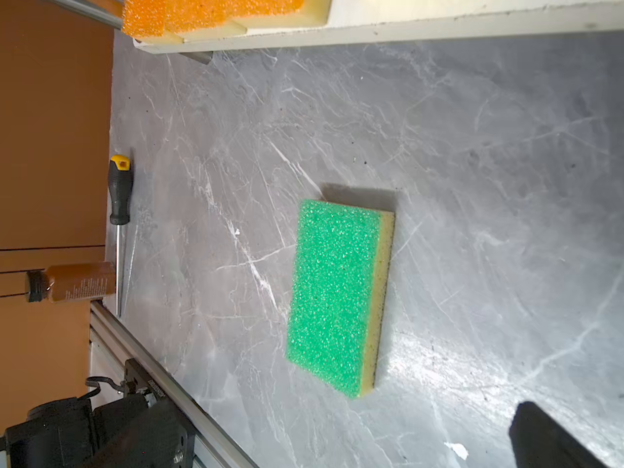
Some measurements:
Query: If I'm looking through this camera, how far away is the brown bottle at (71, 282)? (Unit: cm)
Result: 55 centimetres or so.
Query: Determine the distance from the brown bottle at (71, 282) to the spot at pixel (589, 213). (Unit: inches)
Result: Roughly 25 inches.
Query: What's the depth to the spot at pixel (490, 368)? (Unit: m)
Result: 0.17 metres.
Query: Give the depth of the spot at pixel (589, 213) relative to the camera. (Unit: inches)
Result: 5 inches.
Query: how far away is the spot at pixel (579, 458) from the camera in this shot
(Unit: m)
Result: Maybe 0.07 metres.
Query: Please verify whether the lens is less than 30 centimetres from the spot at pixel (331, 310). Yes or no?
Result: yes
